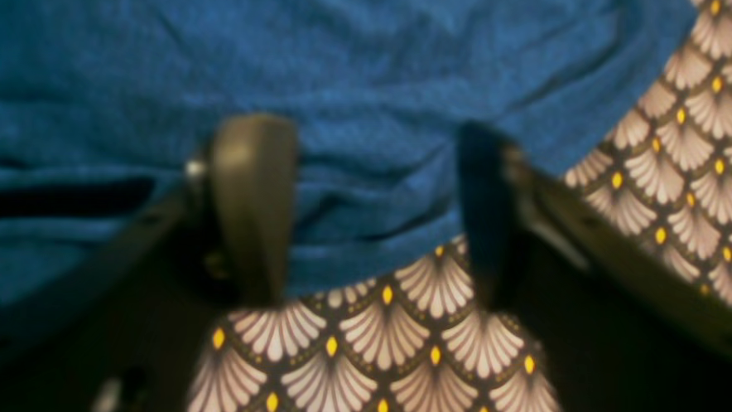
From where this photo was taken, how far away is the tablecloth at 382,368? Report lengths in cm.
16.7 centimeters.
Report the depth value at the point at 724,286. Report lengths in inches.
7.6 inches.
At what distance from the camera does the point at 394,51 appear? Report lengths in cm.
17.6 centimeters.
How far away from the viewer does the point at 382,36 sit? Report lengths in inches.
6.9 inches.
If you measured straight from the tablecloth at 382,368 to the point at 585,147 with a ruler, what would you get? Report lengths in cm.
12.2 centimeters.
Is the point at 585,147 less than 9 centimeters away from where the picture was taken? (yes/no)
No.
